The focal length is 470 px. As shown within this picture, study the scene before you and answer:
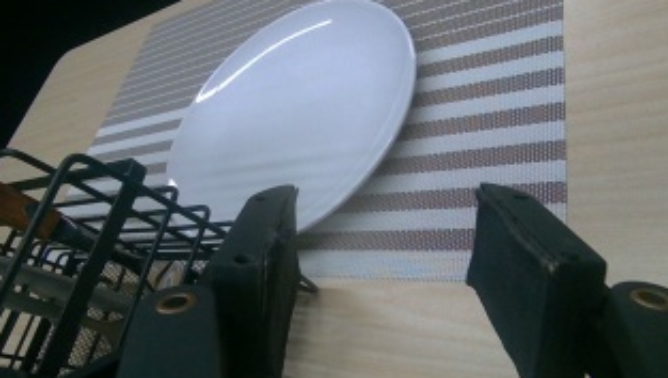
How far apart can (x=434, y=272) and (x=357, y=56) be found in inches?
6.55

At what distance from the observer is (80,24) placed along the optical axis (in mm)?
1307

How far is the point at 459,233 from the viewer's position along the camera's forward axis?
0.736 ft

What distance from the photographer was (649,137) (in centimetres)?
19.9

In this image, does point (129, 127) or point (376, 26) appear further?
point (129, 127)

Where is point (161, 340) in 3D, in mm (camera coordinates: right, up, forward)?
(-23, -20, 61)

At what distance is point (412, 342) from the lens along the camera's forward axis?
0.21 metres

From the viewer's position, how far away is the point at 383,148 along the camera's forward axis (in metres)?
0.25

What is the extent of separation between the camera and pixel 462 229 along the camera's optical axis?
0.23 meters

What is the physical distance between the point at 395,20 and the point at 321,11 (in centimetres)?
7.6

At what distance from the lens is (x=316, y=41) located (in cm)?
34.9

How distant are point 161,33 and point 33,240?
0.46 m

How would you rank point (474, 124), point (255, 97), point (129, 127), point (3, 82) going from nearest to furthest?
point (474, 124) → point (255, 97) → point (129, 127) → point (3, 82)

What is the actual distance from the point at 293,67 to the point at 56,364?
26.8cm

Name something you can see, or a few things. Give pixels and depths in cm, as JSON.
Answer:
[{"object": "white round plate", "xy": [301, 103], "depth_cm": 32.7}, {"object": "striped grey placemat", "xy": [491, 58], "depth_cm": 26.5}]

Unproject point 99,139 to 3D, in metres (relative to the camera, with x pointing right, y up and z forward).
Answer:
(-0.241, 0.051, 0.482)

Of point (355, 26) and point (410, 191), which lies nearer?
point (410, 191)

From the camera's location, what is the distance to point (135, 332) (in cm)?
6.3
